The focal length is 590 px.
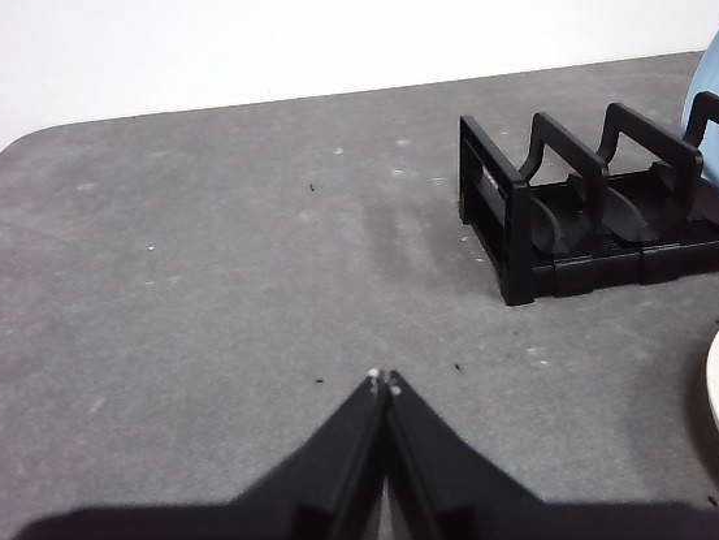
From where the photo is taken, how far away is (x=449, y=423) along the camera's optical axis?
0.273 metres

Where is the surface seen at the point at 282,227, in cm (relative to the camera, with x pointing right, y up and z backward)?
(-5.8, 3.3, -45.3)

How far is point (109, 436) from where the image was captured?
0.288 meters

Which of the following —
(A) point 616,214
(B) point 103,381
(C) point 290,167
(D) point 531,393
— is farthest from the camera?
(C) point 290,167

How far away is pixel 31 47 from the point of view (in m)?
0.692

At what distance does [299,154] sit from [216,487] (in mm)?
383

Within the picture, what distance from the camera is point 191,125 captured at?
0.686 meters

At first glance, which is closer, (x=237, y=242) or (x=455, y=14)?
(x=237, y=242)

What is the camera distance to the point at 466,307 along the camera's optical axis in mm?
345

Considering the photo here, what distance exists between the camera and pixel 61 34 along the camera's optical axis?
2.257 ft

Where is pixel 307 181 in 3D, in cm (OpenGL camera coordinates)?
(-4.6, 7.8, -52.2)

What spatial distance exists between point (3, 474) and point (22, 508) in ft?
0.087

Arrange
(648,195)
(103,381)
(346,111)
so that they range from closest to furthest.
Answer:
(103,381) → (648,195) → (346,111)

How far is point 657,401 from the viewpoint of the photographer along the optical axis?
0.271 metres

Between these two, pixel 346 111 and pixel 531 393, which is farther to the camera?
pixel 346 111

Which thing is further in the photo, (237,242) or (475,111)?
(475,111)

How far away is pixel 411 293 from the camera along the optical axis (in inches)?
14.29

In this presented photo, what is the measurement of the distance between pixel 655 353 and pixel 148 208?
39.8 centimetres

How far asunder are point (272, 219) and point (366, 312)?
15.1cm

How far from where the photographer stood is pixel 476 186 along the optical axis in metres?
0.399

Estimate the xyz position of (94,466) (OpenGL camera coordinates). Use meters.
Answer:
(-0.119, -0.089, -0.273)

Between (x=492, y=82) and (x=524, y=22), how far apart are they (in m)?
0.086

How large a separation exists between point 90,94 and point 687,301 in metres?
0.680
